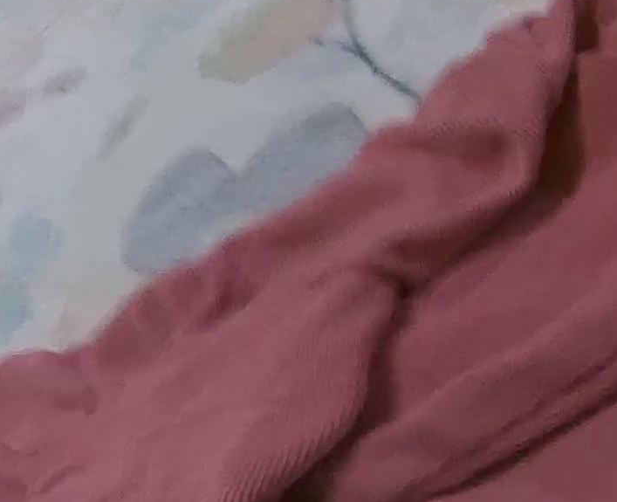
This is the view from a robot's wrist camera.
depth excess of the spot at (49, 70) over the spot at (211, 134) (inches): 13.0
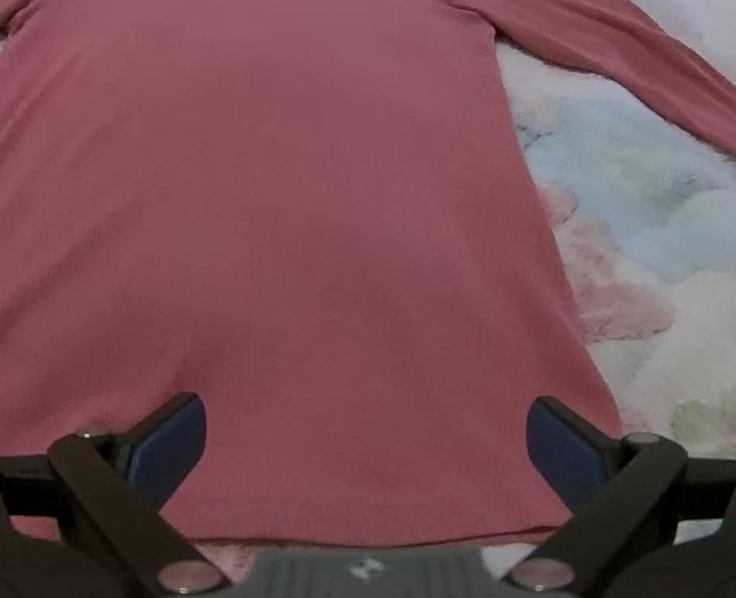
depth excess of the spot at (556, 50) over the spot at (374, 130) (inches): 3.5
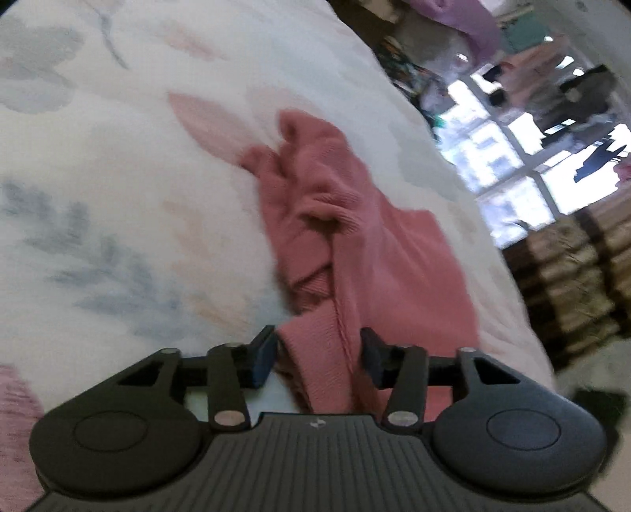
depth excess of the spot at (401, 113) over the spot at (293, 73) (inches): 8.3
